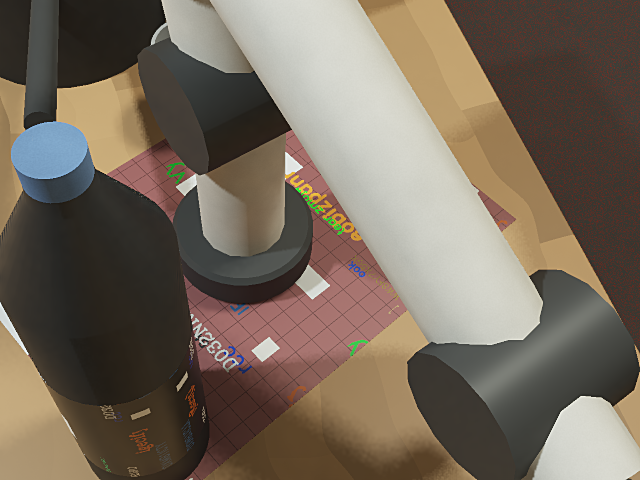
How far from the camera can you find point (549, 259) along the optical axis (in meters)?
0.692

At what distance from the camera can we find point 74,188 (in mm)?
338

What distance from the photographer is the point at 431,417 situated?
471mm

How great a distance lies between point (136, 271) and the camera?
0.376m

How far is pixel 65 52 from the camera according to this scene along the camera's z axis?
739 mm

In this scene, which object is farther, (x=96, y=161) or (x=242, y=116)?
(x=96, y=161)

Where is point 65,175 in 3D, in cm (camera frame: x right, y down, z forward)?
(-10.0, -2.5, 32.9)

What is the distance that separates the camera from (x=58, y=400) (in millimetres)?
458

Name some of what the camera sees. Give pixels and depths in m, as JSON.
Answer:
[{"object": "bottle", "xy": [103, 310], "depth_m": 0.373}]

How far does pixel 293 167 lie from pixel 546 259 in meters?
0.229

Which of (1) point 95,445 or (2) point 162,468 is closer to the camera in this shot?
(1) point 95,445

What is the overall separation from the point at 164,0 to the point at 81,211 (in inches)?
6.84

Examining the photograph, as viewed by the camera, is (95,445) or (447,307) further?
(95,445)

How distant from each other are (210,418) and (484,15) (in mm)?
1643

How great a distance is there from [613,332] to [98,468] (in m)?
0.331

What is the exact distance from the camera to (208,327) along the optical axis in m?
0.642

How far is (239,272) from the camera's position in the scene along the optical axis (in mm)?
630

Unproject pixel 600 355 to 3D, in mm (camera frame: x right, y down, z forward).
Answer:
(144, 59, 429)
